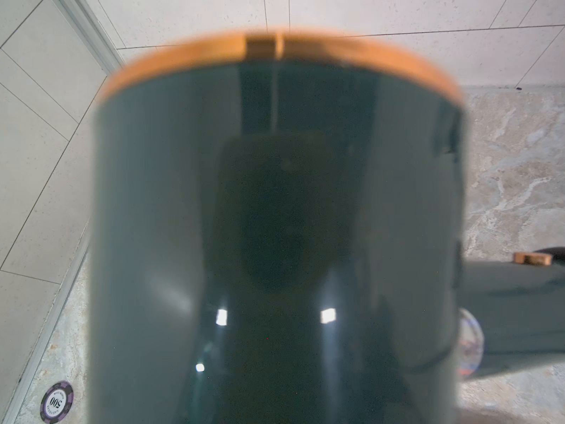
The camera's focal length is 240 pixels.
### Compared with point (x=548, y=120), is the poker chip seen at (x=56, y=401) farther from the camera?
no

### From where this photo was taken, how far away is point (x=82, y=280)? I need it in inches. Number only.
13

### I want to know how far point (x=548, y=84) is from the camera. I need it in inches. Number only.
16

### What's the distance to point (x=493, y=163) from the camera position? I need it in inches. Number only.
14

